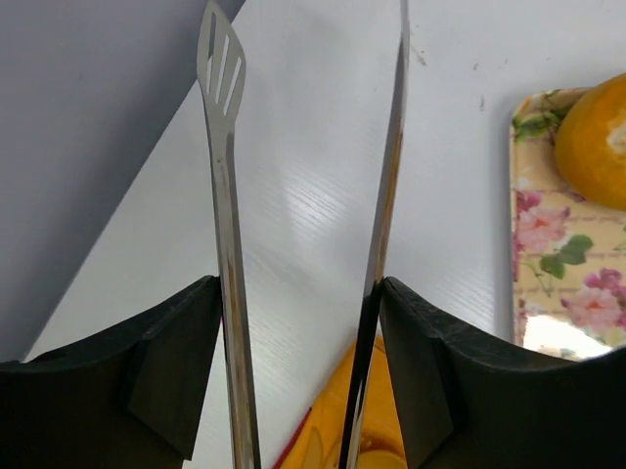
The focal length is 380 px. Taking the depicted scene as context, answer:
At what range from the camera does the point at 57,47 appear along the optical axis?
0.20 m

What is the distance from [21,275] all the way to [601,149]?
393 mm

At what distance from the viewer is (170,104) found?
300mm

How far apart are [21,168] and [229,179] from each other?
125 mm

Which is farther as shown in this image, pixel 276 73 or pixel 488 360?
pixel 276 73

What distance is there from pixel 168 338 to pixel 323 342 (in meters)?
0.19

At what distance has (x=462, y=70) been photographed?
0.26m

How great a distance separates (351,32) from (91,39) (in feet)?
0.54

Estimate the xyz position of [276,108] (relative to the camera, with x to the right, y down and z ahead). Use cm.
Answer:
(-2.8, -9.4, 27.3)

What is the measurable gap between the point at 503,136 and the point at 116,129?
0.27 metres

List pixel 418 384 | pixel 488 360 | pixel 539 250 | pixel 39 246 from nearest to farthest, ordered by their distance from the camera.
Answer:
pixel 488 360
pixel 418 384
pixel 539 250
pixel 39 246

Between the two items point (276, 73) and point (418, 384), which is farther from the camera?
point (276, 73)

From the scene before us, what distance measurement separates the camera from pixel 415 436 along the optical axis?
0.332 feet

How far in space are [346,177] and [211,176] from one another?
0.321ft

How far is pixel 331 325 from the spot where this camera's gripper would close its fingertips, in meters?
0.13

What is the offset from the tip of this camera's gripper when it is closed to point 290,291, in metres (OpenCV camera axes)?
(-0.013, 0.021, 0.125)

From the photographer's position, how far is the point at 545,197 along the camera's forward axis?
25.4 cm

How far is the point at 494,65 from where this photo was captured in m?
0.26

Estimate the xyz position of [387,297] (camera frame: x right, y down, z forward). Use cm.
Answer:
(2.6, 2.0, 13.6)

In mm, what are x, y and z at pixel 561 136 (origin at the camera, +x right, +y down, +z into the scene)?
(149, -63, 229)

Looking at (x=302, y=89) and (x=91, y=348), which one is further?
(x=302, y=89)

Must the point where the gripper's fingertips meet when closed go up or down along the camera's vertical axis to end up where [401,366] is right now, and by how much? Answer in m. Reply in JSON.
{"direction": "down", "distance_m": 0.022}

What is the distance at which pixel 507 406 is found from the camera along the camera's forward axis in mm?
53

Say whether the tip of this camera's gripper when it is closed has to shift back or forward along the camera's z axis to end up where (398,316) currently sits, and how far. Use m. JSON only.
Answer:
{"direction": "back", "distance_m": 0.031}

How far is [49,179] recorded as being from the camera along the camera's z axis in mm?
250

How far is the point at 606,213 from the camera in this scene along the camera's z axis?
0.25 metres

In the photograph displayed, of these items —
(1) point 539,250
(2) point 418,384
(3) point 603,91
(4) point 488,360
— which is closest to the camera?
(4) point 488,360
